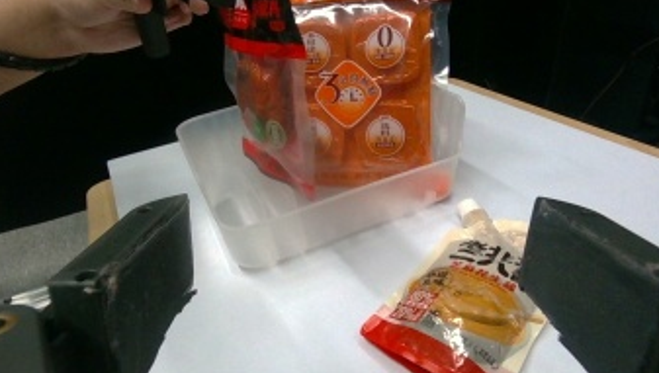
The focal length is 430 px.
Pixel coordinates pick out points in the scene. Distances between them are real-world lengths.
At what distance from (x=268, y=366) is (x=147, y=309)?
0.217 m

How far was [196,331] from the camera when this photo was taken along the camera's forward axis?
29.9 centimetres

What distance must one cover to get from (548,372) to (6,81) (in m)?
0.491

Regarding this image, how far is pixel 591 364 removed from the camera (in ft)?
0.241

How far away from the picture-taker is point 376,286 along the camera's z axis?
0.321m

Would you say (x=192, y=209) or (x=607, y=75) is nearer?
(x=192, y=209)

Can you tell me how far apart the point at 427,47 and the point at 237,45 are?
0.183 meters

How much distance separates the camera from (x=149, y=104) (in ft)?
4.173

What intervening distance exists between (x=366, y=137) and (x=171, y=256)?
32.8 centimetres

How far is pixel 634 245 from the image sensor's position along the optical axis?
0.069m

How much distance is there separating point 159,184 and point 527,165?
40.3 cm

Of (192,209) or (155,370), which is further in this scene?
(192,209)

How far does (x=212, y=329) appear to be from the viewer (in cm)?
30.0

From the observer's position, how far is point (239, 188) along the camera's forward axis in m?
0.445

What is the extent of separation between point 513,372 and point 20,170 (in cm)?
143.8

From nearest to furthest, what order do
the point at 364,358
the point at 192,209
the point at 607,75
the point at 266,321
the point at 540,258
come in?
the point at 540,258 < the point at 364,358 < the point at 266,321 < the point at 192,209 < the point at 607,75

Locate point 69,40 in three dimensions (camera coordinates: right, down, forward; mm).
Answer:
(-226, -127, 362)

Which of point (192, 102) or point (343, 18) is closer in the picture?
point (343, 18)

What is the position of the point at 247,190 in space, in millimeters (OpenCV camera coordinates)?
(-87, 4, 447)

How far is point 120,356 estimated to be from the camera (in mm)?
66

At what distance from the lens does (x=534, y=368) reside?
0.829 feet

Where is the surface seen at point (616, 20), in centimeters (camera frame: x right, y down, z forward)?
(87.2, -50.5, 133.3)

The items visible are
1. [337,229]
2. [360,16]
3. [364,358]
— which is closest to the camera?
[364,358]
